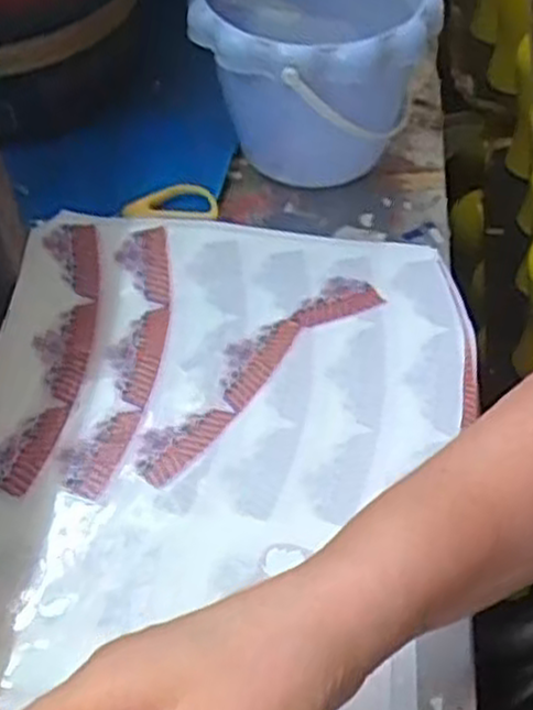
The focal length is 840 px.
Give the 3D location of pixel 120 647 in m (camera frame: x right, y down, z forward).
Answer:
(-0.049, 0.096, 0.267)

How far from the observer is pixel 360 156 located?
596 mm

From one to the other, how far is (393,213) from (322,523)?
10.36 inches

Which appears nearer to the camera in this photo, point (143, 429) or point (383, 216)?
point (143, 429)

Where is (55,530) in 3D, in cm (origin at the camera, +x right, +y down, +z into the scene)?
(-11.0, 9.1, 43.3)

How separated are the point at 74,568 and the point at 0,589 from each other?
0.126ft

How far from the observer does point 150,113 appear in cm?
68.5

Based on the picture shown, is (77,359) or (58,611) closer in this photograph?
(58,611)

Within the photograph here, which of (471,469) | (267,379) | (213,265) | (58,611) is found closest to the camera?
(471,469)

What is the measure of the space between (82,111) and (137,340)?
21.9 centimetres

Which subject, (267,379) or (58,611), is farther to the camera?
(267,379)

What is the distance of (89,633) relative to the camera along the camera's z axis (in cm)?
39.1

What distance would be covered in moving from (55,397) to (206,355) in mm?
93

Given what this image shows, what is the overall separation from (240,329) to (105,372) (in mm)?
86

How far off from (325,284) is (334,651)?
13.18 inches

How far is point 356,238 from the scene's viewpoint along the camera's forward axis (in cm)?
58.7

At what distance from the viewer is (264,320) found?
21.06 inches

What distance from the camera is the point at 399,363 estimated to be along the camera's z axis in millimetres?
509

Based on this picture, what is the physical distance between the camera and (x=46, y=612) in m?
0.402

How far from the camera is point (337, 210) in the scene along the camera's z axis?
61.1cm

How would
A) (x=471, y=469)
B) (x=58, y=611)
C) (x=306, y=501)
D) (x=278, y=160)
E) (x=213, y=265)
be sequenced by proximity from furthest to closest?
(x=278, y=160) → (x=213, y=265) → (x=306, y=501) → (x=58, y=611) → (x=471, y=469)

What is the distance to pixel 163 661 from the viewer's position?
25.2cm

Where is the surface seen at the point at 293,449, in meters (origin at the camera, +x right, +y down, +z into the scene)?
(0.015, 0.053, 0.464)
